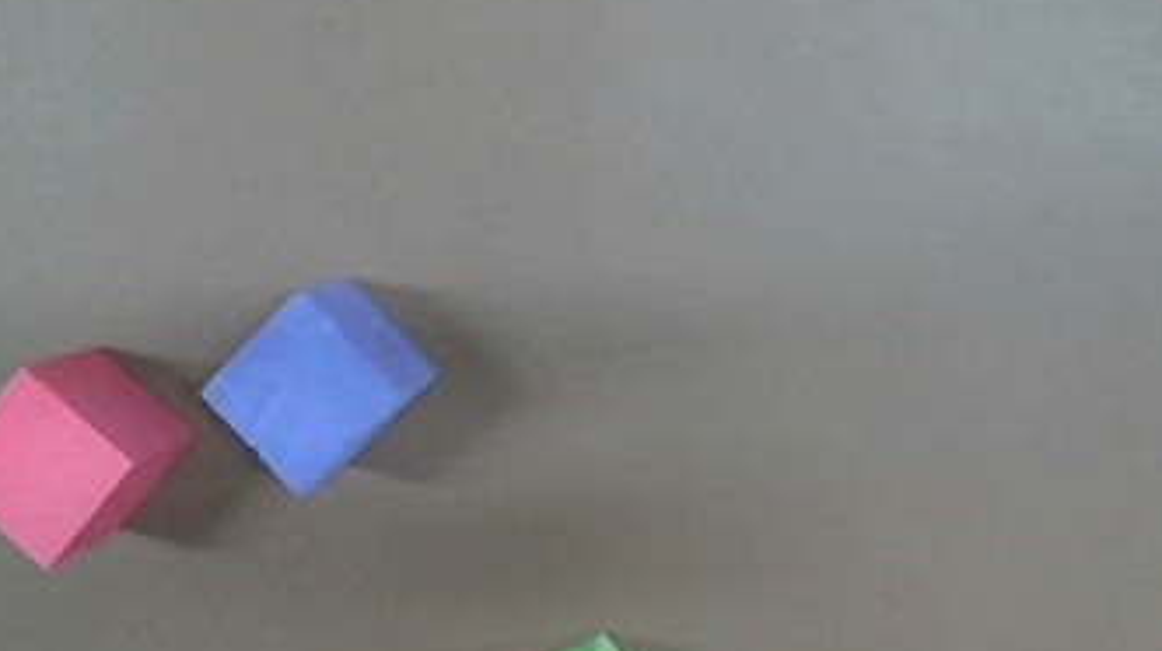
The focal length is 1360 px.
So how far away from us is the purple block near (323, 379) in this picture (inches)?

Looks like 20.8 inches.

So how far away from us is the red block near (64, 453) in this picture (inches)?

Looks like 20.9 inches.

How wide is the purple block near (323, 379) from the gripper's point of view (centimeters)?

7.4 centimeters wide.

